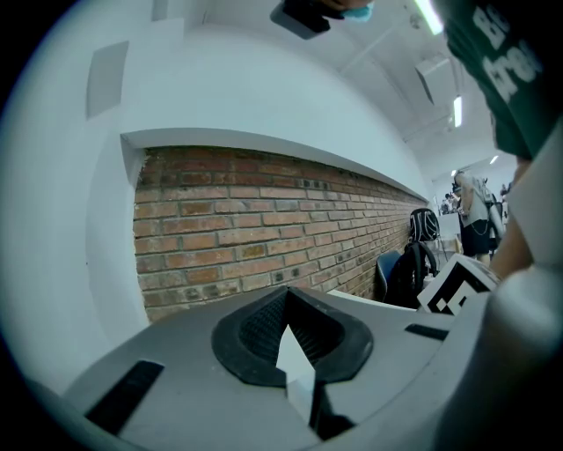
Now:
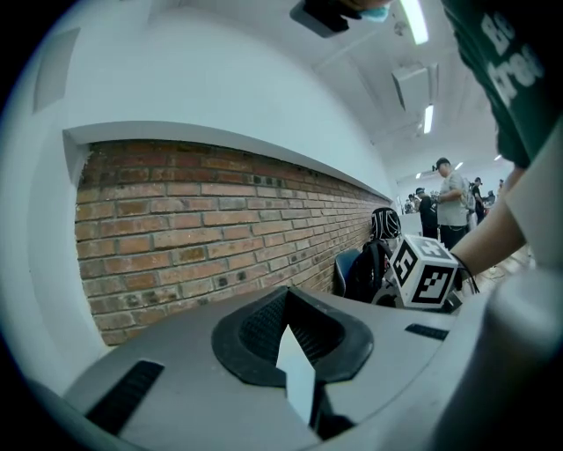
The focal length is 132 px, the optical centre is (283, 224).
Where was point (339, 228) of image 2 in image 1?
[380, 230]
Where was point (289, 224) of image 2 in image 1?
[336, 224]
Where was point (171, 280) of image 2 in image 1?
[233, 274]
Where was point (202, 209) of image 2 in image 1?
[262, 210]
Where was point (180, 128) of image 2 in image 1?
[242, 136]
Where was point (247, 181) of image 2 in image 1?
[298, 185]
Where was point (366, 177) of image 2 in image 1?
[403, 177]
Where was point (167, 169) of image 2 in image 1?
[228, 174]
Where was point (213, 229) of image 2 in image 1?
[271, 228]
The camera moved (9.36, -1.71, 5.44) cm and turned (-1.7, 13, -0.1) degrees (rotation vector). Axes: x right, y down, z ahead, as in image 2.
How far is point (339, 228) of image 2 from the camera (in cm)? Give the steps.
Match in image 1: (380, 230)
Lens distortion: too large to triangulate
Estimated depth ≈ 104.3 cm
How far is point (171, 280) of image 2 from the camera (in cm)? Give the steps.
Match in image 1: (233, 274)
Lens distortion: too large to triangulate
Estimated depth ≈ 33.9 cm
